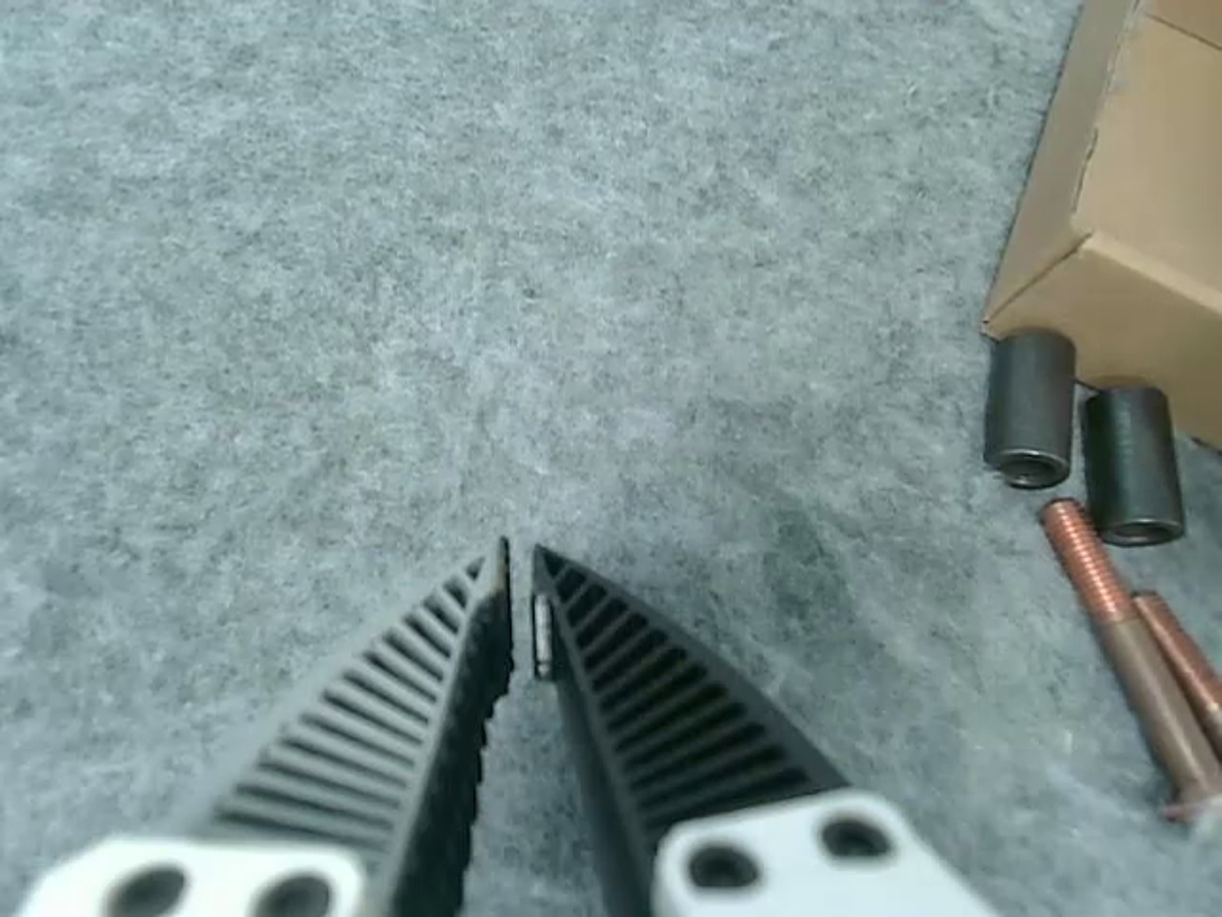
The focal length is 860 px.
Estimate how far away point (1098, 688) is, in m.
0.18
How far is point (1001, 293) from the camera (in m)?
0.21
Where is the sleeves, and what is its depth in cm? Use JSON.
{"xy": [1033, 409], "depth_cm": 19.3}
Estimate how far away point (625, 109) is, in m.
0.23
